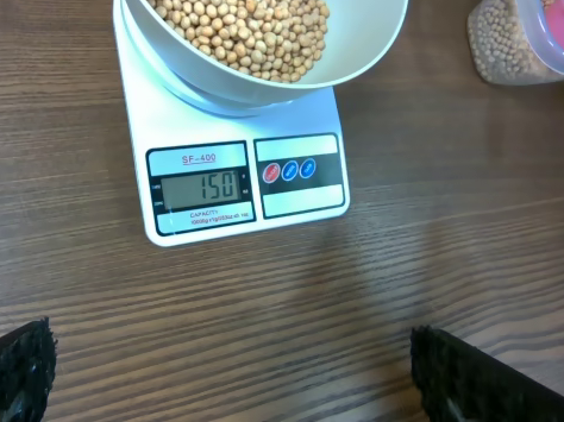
Query: how far left or right do the fingers have to go to be in line with the bowl seen at 361,41
Answer in a sentence.
Result: Relative to the jaws, the side-to-side position of the bowl seen at 361,41 is 7.2 cm right.
Query: Along the approach direction, how far is the scale seen at 242,189 past the fingertips? Answer in a sentence.
Result: The along-axis distance from the fingertips to the scale seen at 242,189 works out to 17.1 cm.
Query: Is the gripper pointing at the scale seen at 242,189 tightly enough, meaning within 2.1 cm? Reply YES or NO.
Result: NO
